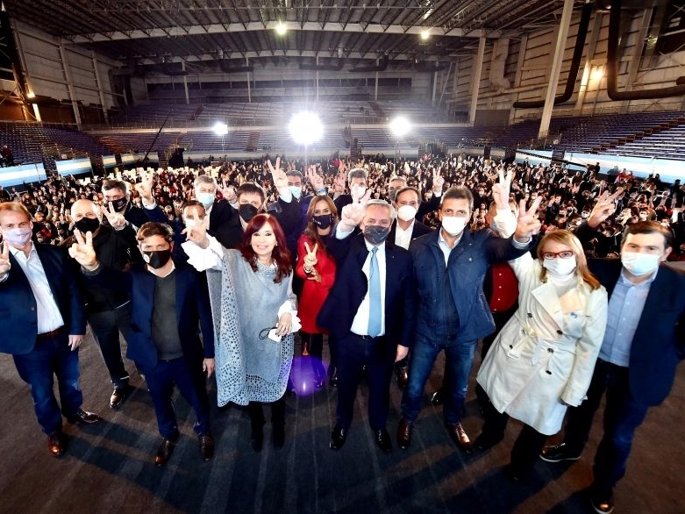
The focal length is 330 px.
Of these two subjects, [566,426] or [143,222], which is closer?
[566,426]

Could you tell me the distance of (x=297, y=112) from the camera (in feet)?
111

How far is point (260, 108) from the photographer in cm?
3451

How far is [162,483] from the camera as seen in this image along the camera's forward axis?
7.71 feet

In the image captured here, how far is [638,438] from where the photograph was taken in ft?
8.99

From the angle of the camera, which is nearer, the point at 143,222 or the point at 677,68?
the point at 143,222

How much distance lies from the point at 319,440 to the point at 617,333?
2.27 metres

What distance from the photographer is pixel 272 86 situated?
3640 cm

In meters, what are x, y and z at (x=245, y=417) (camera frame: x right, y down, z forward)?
(-0.88, 1.45, 2.95)

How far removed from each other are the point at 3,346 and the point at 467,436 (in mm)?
3566

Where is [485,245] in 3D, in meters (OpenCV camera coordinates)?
(1.00, -0.08, 2.32)

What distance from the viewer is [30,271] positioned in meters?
2.32

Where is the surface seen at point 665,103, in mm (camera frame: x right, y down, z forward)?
(18312, -8699, 19028)

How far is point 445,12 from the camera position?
2145 cm

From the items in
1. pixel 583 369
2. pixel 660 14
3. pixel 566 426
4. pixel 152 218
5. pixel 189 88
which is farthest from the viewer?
pixel 189 88

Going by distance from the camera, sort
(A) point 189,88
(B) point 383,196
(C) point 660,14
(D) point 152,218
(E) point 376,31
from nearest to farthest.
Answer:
(D) point 152,218 → (B) point 383,196 → (C) point 660,14 → (E) point 376,31 → (A) point 189,88

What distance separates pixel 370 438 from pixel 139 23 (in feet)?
98.3

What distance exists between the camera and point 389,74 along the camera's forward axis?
3683 cm

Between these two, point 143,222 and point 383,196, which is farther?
point 383,196

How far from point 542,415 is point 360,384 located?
166 centimetres

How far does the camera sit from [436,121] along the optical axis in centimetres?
3320

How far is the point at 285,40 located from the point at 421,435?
108 ft

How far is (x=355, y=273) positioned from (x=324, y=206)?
0.93 meters
